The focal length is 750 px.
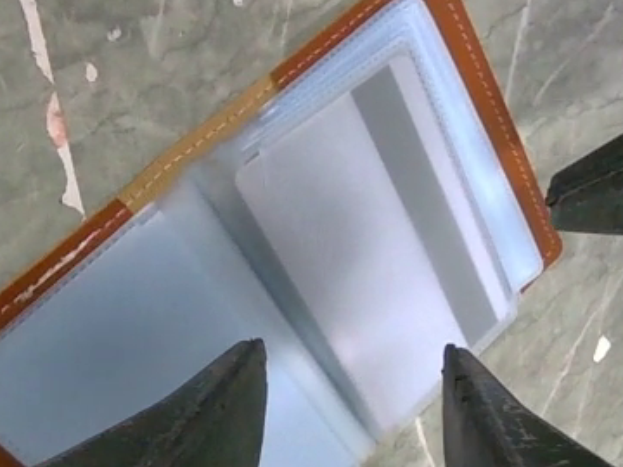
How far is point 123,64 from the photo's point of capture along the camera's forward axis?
0.520ft

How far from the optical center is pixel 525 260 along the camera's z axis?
0.221 meters

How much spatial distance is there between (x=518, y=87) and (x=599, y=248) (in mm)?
73

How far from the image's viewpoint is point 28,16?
0.485 ft

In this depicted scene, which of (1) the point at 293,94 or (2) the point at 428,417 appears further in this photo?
(2) the point at 428,417

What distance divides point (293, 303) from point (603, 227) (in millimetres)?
76

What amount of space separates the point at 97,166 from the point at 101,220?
0.039 feet

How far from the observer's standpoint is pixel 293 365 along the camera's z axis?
0.594 ft

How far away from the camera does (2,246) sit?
15.2 cm

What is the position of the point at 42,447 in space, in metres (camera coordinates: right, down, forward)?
(-0.052, 0.042, 0.150)

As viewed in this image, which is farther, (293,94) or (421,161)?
(421,161)

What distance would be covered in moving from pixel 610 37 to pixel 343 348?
0.139 meters

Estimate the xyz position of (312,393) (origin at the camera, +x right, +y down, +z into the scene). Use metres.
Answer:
(0.001, 0.040, 0.186)

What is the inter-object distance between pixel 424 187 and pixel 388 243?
0.018 metres

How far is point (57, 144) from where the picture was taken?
0.506ft

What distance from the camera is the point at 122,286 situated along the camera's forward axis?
15.6cm

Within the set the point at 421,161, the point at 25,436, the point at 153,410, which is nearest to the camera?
the point at 153,410

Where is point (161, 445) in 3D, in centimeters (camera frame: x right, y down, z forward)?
(-1.8, 2.6, 9.2)

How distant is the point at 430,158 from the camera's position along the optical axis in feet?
0.631

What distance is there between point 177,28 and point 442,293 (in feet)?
0.316

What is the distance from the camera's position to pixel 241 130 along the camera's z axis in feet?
0.545

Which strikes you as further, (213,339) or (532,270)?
(532,270)

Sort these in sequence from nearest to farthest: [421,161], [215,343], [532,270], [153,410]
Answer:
[153,410]
[215,343]
[421,161]
[532,270]
